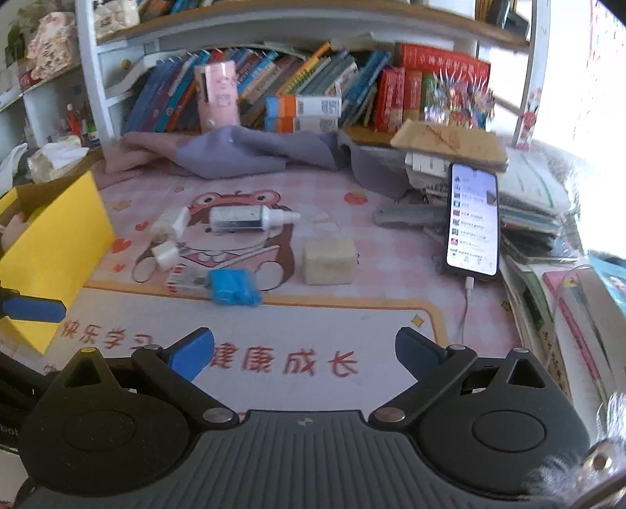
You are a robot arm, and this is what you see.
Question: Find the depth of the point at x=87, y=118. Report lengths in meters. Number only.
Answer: 0.648

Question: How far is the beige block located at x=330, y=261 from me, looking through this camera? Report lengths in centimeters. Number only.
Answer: 28.7

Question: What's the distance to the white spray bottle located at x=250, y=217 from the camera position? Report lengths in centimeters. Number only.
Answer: 35.7

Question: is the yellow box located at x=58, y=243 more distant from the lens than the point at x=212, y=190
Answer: no

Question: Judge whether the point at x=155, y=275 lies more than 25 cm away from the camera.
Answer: yes

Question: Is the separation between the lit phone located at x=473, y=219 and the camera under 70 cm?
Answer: yes

